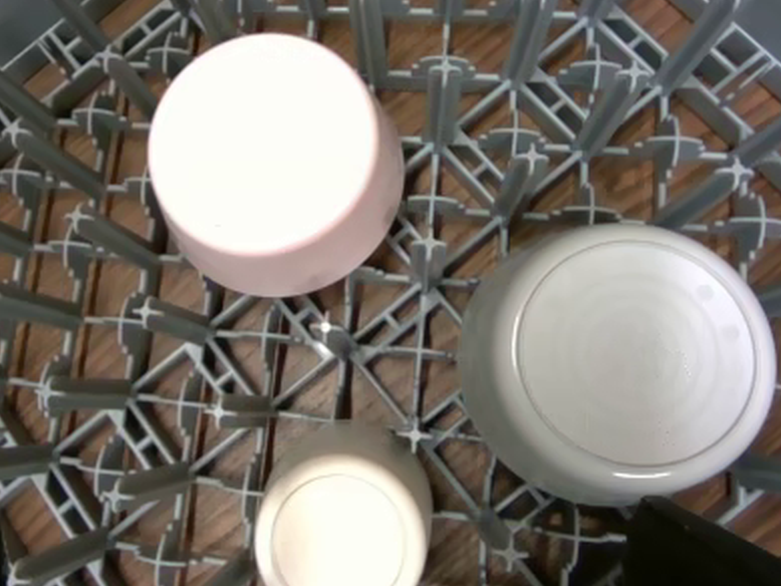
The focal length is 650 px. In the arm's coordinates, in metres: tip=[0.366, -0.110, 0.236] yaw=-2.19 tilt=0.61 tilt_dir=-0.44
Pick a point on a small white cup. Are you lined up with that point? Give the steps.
Small white cup: at (342, 532)
Where the gripper would land if lowered vertically: (359, 458)
Error right in the picture ≈ -0.005 m
Error up in the picture ≈ -0.023 m
Picture right, in the arm's axes = (cos(yaw), sin(yaw)) = (cos(-2.19), sin(-2.19)) = (-0.580, -0.814)
Picture up, in the arm's axes = (-sin(yaw), cos(yaw)) = (0.814, -0.580)
Move = error right × picture right + error up × picture up = -0.005 × (-0.580, -0.814) + (-0.023) × (0.814, -0.580) = (-0.016, 0.017) m
New position = tip + move = (0.366, -0.110) + (-0.016, 0.017) = (0.350, -0.093) m
Length of the move = √((-0.016)² + 0.017²) = 0.023 m
Lined up (within 0.02 m)? 0.023 ≥ 0.02, so no
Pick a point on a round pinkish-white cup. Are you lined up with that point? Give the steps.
Round pinkish-white cup: at (274, 161)
Where the gripper would land if lowered vertically: (359, 458)
Error right in the picture ≈ -0.036 m
Error up in the picture ≈ 0.116 m
Picture right, in the arm's axes = (cos(yaw), sin(yaw)) = (cos(-2.19), sin(-2.19)) = (-0.580, -0.814)
Picture up, in the arm's axes = (-sin(yaw), cos(yaw)) = (0.814, -0.580)
Move = error right × picture right + error up × picture up = -0.036 × (-0.580, -0.814) + 0.116 × (0.814, -0.580) = (0.115, -0.038) m
New position = tip + move = (0.366, -0.110) + (0.115, -0.038) = (0.481, -0.148) m
Length of the move = √(0.115² + (-0.038)²) = 0.121 m
Lined up (within 0.02 m)? 0.121 ≥ 0.02, so no
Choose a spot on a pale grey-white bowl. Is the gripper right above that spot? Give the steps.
Pale grey-white bowl: at (619, 366)
Where the gripper would land if lowered vertically: (359, 458)
Error right in the picture ≈ 0.091 m
Error up in the picture ≈ 0.032 m
Picture right, in the arm's axes = (cos(yaw), sin(yaw)) = (cos(-2.19), sin(-2.19)) = (-0.580, -0.814)
Picture up, in the arm's axes = (-sin(yaw), cos(yaw)) = (0.814, -0.580)
Move = error right × picture right + error up × picture up = 0.091 × (-0.580, -0.814) + 0.032 × (0.814, -0.580) = (-0.027, -0.093) m
New position = tip + move = (0.366, -0.110) + (-0.027, -0.093) = (0.339, -0.203) m
Length of the move = √((-0.027)² + (-0.093)²) = 0.097 m
Lined up (within 0.02 m)? 0.097 ≥ 0.02, so no
